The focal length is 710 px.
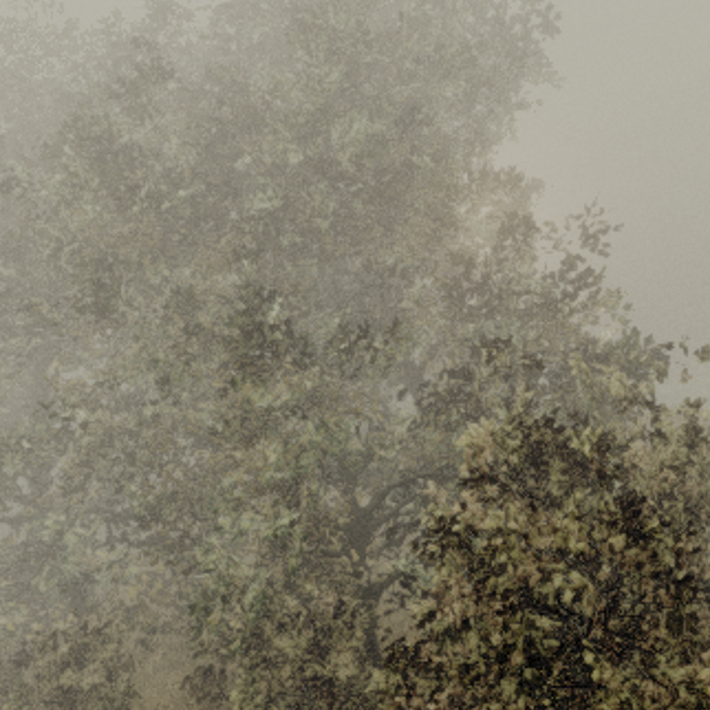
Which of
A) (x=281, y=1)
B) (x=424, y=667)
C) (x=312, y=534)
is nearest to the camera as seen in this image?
(x=424, y=667)

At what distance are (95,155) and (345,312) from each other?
5.36 metres

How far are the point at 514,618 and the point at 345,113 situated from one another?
7.62 meters

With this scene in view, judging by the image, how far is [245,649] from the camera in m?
11.8

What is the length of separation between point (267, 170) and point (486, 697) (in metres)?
8.80

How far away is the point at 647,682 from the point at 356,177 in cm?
791

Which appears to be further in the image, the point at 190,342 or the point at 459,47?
the point at 459,47

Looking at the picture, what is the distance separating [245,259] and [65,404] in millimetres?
3496

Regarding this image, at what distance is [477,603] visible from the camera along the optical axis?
7021mm

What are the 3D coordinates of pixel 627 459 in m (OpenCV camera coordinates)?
(3.45, 1.22, 9.28)

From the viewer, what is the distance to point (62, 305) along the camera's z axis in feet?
54.4

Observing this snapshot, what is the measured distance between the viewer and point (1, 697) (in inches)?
681

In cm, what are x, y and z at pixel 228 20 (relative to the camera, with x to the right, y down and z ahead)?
(-304, -797, 1561)

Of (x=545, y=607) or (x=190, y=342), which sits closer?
(x=545, y=607)

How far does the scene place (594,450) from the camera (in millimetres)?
6469

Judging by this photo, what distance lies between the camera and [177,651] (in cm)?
1802

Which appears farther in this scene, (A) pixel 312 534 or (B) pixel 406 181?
(A) pixel 312 534

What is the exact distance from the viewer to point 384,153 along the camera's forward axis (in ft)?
36.6

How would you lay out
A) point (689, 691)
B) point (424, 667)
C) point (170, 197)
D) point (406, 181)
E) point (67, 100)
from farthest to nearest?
point (67, 100) > point (406, 181) > point (170, 197) > point (424, 667) > point (689, 691)

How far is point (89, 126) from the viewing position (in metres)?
11.6

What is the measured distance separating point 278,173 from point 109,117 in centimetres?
314

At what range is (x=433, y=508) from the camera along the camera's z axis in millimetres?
9006

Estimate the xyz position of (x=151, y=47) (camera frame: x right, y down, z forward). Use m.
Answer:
(-3.66, -5.53, 11.86)
